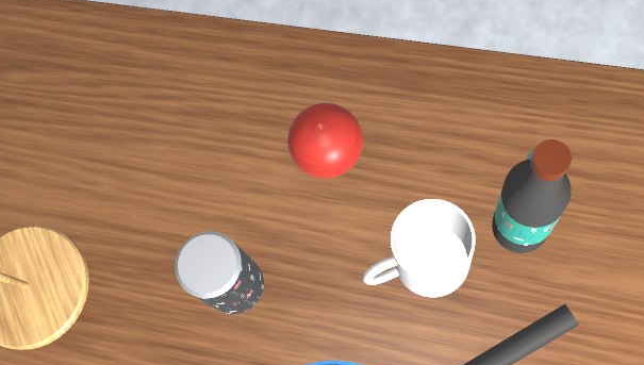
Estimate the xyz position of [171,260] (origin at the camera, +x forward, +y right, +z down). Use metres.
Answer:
(0.904, -0.170, 0.088)

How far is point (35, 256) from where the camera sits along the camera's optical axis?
35.86 inches

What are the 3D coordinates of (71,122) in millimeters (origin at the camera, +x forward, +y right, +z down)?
(971, -305, -73)

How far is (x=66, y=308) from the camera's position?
2.915 feet

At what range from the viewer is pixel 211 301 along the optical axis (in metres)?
0.785

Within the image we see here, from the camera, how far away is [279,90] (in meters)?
0.949

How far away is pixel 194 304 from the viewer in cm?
88.6

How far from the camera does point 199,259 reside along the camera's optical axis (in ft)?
2.536

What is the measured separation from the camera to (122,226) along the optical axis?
3.030 ft

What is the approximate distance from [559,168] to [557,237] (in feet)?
0.766

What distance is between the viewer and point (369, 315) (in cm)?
85.8

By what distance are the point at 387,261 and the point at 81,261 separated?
35.9cm

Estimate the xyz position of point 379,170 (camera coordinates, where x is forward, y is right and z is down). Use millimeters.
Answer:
(904, 65, -13)

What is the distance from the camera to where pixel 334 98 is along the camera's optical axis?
0.937 metres
